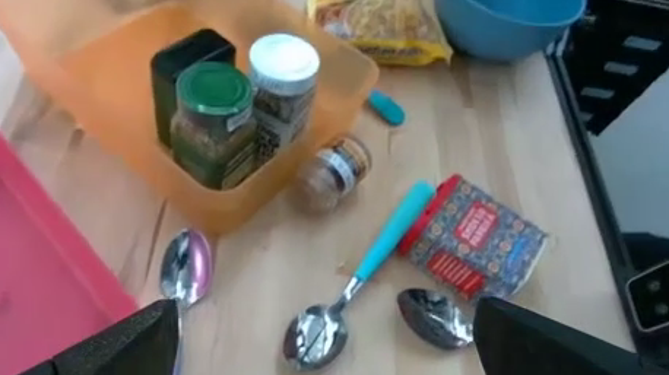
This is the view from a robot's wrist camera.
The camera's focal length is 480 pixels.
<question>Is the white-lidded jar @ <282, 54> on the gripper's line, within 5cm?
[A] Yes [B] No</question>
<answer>B</answer>
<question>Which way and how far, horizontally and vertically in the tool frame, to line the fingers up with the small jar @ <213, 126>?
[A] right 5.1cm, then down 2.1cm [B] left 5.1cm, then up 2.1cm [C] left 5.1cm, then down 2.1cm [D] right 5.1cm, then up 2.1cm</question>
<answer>B</answer>
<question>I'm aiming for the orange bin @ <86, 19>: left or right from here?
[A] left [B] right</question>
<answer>A</answer>
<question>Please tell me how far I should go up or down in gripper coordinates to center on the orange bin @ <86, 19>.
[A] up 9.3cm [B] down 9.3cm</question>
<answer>A</answer>
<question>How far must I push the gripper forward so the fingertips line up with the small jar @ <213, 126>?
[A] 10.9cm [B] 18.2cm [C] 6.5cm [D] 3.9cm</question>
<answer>B</answer>
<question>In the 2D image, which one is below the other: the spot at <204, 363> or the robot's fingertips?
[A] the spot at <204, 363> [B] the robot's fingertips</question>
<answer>A</answer>
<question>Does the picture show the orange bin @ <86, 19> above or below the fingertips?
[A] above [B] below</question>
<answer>A</answer>
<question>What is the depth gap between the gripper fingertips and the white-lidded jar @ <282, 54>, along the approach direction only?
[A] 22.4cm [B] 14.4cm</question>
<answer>A</answer>
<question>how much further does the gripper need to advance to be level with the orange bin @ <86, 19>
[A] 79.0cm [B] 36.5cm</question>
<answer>B</answer>
